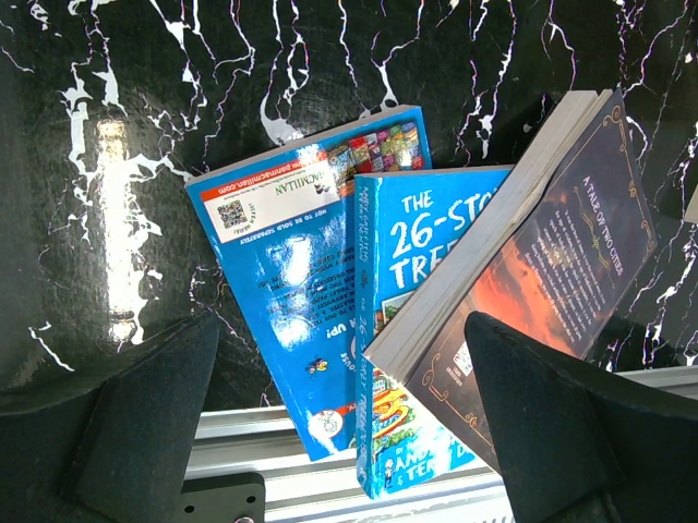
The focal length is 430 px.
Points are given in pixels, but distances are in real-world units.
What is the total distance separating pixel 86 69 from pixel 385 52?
151mm

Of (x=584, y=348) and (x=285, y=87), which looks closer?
(x=285, y=87)

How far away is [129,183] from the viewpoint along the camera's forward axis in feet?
0.71

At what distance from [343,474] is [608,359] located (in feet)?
0.82

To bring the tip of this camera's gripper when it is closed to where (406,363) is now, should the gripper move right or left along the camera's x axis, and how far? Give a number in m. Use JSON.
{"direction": "right", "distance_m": 0.029}

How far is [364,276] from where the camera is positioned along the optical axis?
0.23 meters

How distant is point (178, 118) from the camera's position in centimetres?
21.5

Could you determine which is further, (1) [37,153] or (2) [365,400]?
(2) [365,400]

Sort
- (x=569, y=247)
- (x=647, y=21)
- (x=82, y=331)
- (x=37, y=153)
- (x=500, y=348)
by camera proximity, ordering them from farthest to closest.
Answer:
(x=647, y=21)
(x=569, y=247)
(x=82, y=331)
(x=37, y=153)
(x=500, y=348)

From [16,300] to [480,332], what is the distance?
232mm

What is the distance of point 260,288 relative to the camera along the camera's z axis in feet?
0.77

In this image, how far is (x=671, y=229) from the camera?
346 millimetres

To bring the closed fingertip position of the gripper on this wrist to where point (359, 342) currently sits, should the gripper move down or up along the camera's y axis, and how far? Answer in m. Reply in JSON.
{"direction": "down", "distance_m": 0.025}

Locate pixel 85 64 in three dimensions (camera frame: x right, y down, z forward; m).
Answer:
(-0.124, -0.094, 0.197)

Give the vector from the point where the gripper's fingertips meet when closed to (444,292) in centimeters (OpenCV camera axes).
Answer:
(5.0, -0.5, 7.1)

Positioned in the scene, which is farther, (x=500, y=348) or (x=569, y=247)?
(x=569, y=247)

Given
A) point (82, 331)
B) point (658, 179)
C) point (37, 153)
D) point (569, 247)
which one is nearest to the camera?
point (37, 153)

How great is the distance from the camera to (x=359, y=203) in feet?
0.72

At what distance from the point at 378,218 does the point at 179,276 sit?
119 mm

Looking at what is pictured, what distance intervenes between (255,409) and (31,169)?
0.19 metres

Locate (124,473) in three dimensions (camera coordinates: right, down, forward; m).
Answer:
(-0.047, 0.043, 0.087)

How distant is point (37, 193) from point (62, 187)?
12mm

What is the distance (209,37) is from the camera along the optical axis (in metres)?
0.21

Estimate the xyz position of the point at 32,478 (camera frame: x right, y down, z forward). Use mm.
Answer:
(-47, 31, 62)

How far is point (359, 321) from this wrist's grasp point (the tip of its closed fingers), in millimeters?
91

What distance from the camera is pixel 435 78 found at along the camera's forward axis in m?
0.25

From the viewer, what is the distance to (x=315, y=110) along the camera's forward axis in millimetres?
234
